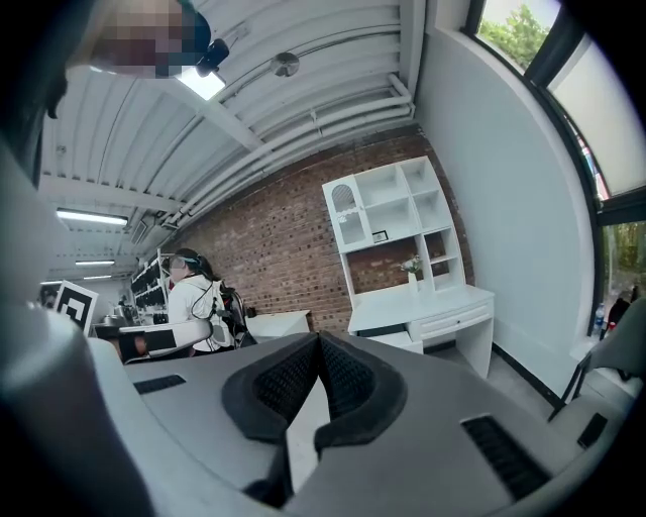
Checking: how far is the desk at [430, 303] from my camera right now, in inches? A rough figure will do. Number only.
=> 36
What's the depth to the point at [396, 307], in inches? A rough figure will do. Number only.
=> 41
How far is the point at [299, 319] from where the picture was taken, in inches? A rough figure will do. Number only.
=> 54
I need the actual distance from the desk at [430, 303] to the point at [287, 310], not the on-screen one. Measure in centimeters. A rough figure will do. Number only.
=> 145
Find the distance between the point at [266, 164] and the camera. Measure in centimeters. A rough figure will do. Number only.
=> 156
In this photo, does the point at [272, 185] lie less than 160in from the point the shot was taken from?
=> yes
